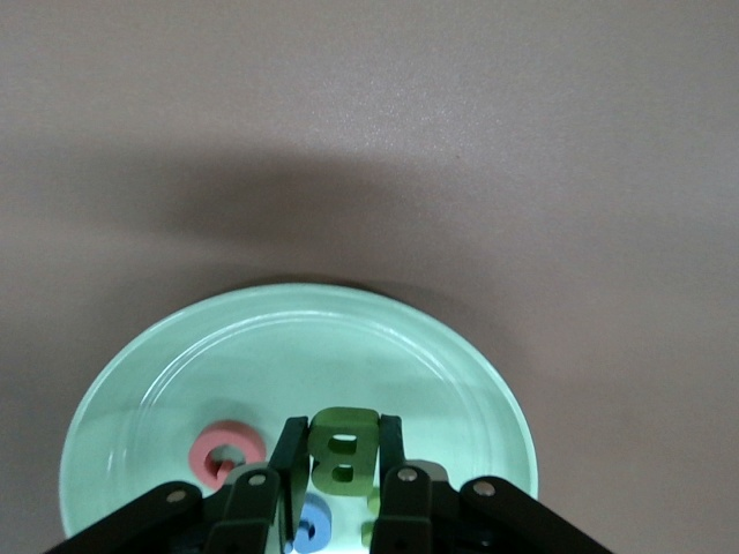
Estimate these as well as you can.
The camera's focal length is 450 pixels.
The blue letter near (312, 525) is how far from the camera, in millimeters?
roughly 211 mm

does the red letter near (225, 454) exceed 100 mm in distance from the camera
yes

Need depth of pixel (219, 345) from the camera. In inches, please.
roughly 7.5 in

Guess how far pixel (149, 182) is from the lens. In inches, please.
roughly 6.9 in

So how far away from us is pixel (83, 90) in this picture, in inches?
roughly 6.6 in

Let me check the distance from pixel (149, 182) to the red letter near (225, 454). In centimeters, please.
roughly 12.3 cm

